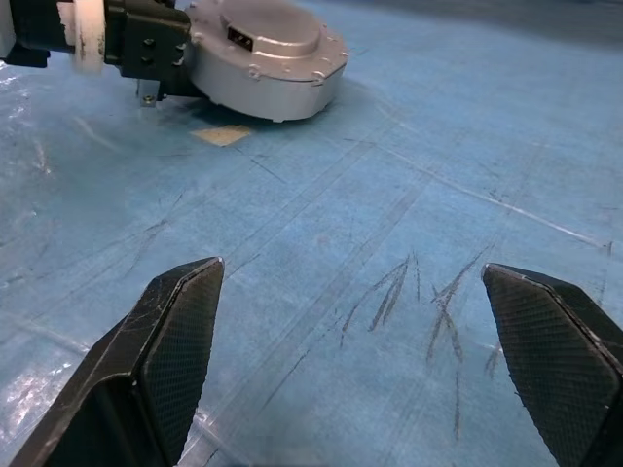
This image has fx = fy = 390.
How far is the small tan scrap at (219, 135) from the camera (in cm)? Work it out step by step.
Real span ≈ 2.8 cm
Opposite edges: (201, 139), (250, 131)
Span in the image = √((250 − 201)² + (139 − 131)²) = 50 px
Distance from the camera = focal length × real span / span in the image = 390 × 2.8 / 50 = 21.8 cm
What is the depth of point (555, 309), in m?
0.074
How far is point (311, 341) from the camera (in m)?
0.128
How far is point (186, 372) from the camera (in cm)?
7.5
